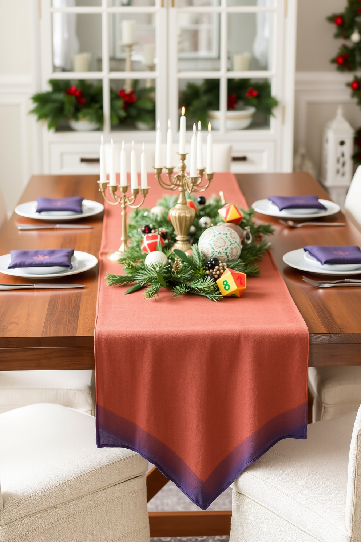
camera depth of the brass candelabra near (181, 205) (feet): 8
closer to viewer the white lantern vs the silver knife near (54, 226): silver knife
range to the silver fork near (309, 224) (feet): 9
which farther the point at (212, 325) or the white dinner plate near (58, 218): white dinner plate near (58, 218)
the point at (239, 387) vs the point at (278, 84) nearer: point at (239, 387)
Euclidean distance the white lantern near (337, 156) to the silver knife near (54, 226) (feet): 8
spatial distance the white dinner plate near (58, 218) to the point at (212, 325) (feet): 3
